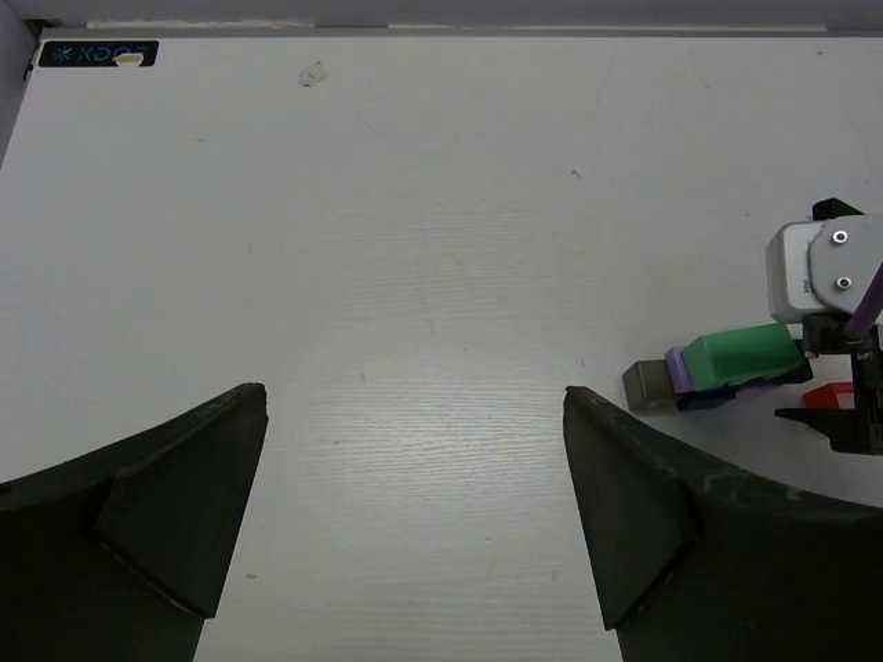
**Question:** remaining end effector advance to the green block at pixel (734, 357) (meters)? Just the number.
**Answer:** 0.123

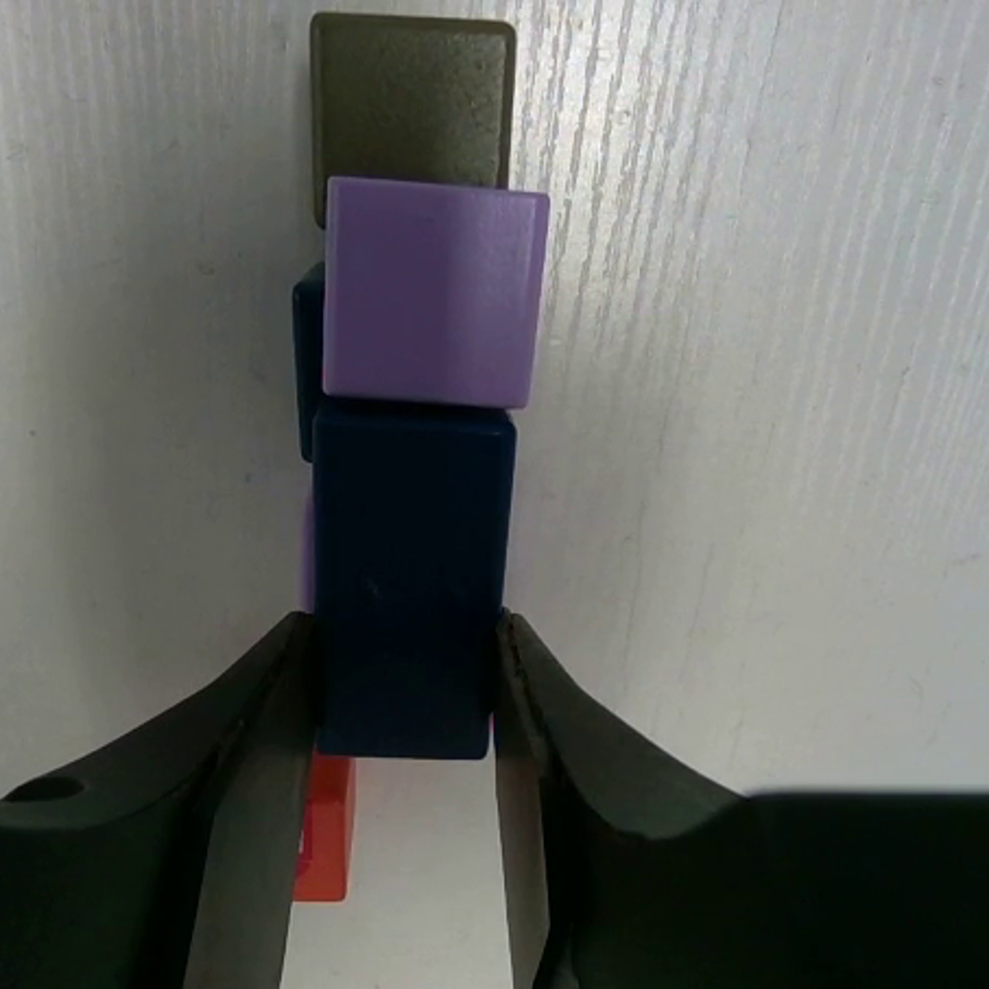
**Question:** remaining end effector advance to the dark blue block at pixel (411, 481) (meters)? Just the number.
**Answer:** 0.006

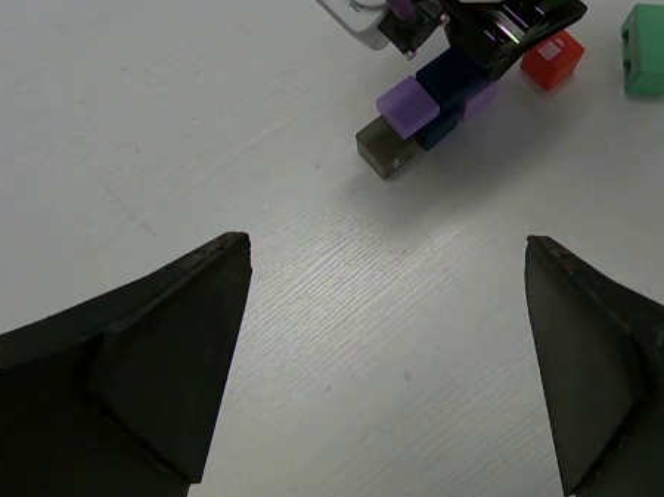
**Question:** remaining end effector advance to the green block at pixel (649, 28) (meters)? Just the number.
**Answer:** 0.266

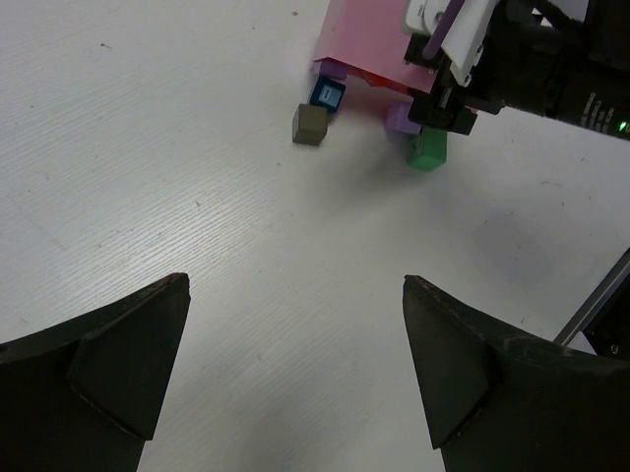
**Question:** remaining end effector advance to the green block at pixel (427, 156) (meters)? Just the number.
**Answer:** 0.248

